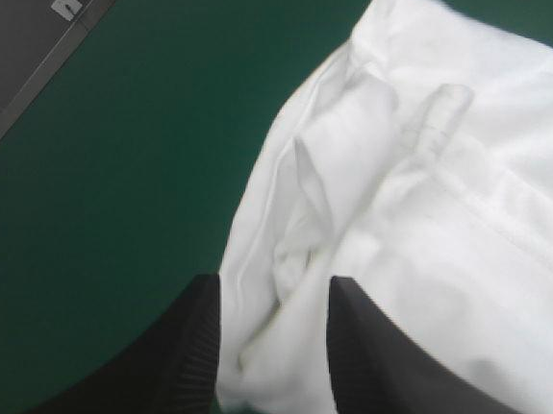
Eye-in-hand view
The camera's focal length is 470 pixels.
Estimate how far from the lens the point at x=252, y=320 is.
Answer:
Estimated at 11.1 in.
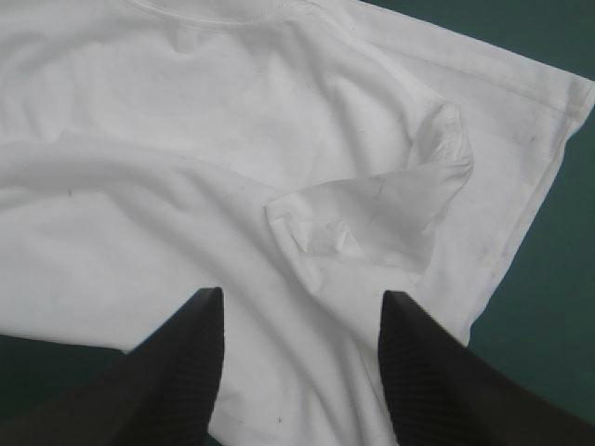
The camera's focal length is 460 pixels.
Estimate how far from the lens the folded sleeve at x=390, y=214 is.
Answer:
Estimated at 11.6 in.
